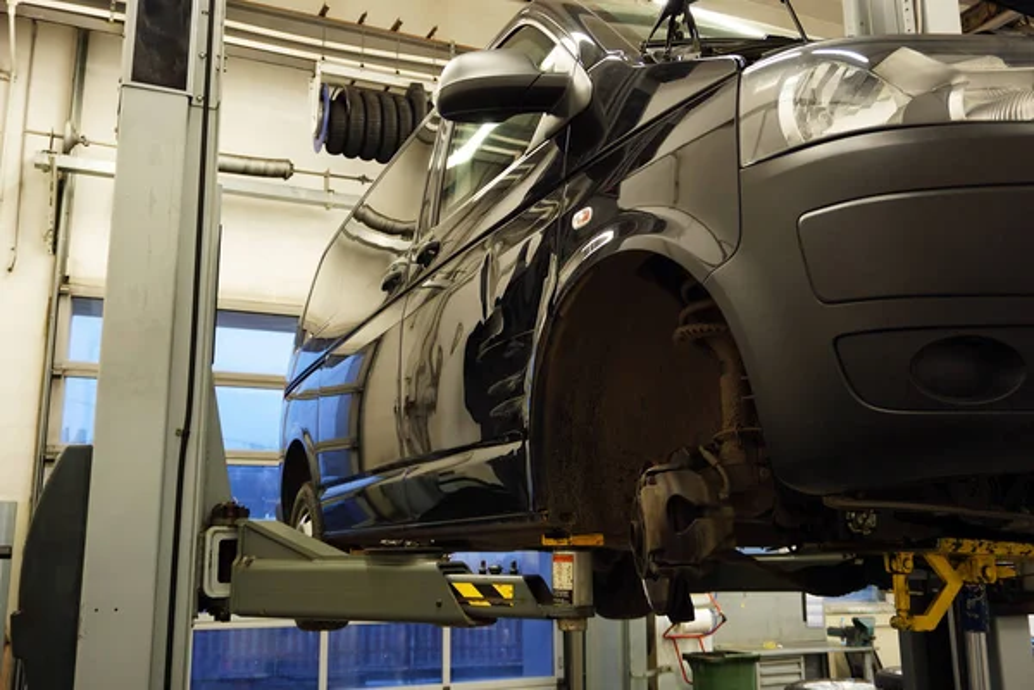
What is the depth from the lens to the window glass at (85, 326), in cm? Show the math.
Edge pixels: (87, 298), (82, 362)
Physical size across the view ~ 39.2 cm
Size in pixels = sqrt((87 - 82)**2 + (362 - 298)**2) = 64 px
Focal length ~ 970 px
Distance from the camera = focal length * physical size / size in pixels = 970 * 39.2 / 64 = 594.1 cm
